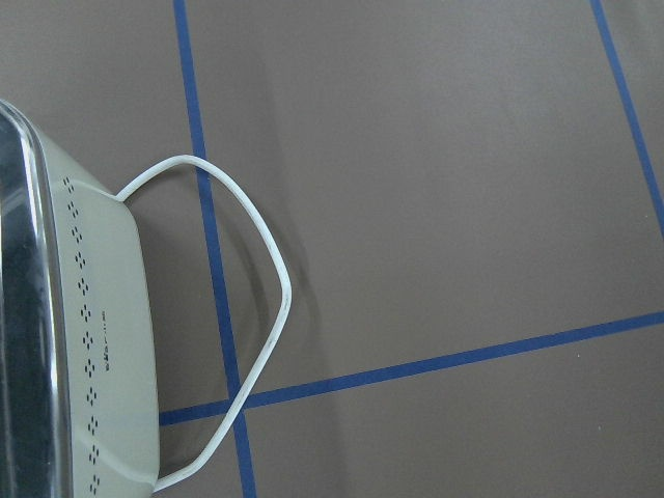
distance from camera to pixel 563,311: 42.2 centimeters
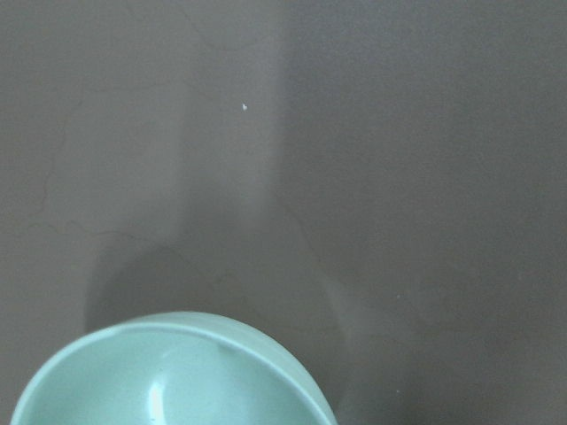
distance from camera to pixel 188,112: 19.1 centimeters
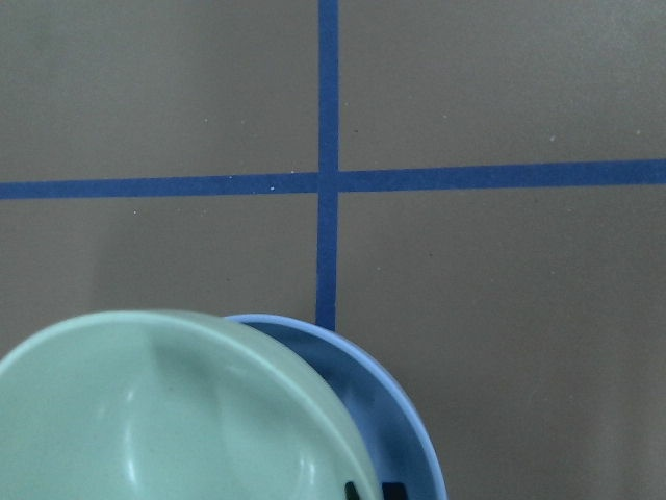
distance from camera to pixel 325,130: 23.2 centimeters
